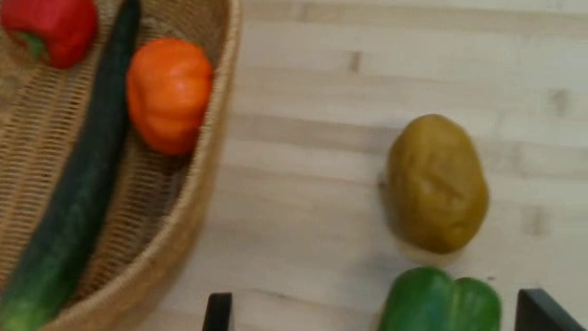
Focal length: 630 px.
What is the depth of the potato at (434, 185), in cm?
40.6
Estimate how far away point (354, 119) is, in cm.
48.9
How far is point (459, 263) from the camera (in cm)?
42.1
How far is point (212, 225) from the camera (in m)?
0.473
